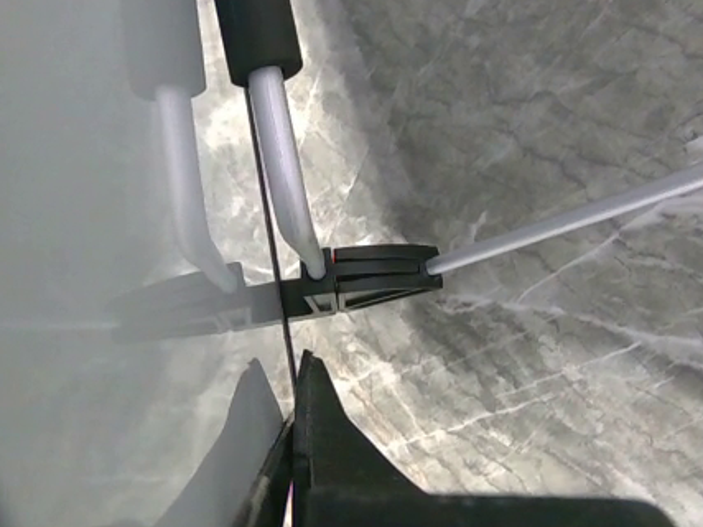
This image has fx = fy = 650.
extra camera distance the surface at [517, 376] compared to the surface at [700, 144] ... 1.9 inches
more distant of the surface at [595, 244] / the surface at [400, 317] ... the surface at [400, 317]
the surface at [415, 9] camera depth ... 8.0 inches
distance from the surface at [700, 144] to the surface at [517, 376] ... 3.2 inches
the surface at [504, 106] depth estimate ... 7.2 inches
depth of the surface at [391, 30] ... 8.3 inches
